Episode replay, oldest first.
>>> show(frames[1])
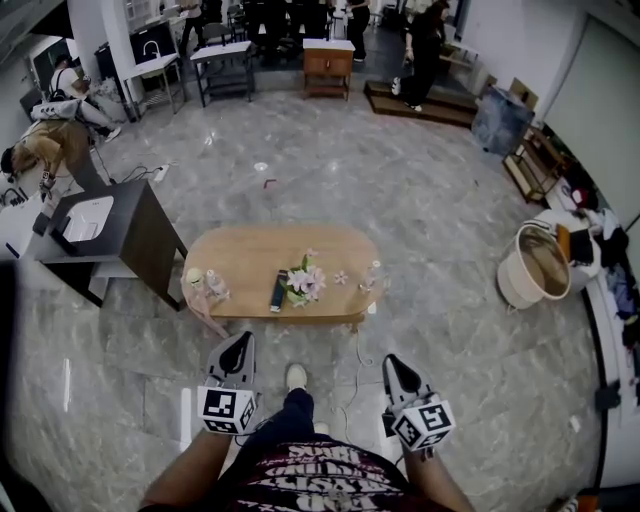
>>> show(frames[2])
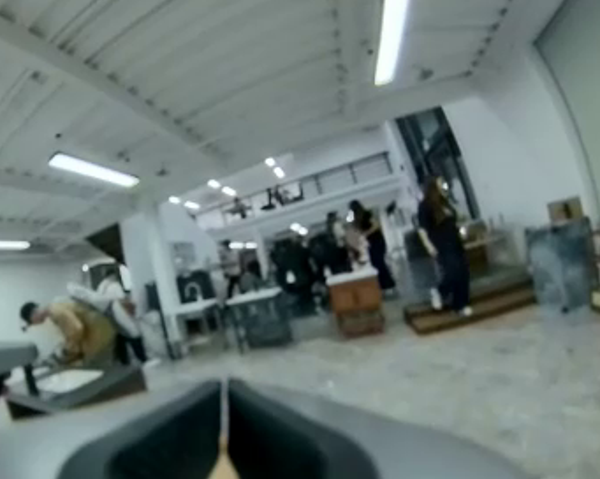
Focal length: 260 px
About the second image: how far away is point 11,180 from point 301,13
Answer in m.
Approx. 3.51m
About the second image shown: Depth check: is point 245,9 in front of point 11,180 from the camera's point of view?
Yes
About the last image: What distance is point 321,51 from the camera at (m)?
Approx. 2.29m
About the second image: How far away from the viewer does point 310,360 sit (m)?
Approx. 2.84m
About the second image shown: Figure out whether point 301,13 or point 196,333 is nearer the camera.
Point 301,13
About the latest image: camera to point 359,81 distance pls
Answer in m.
Approx. 2.81m
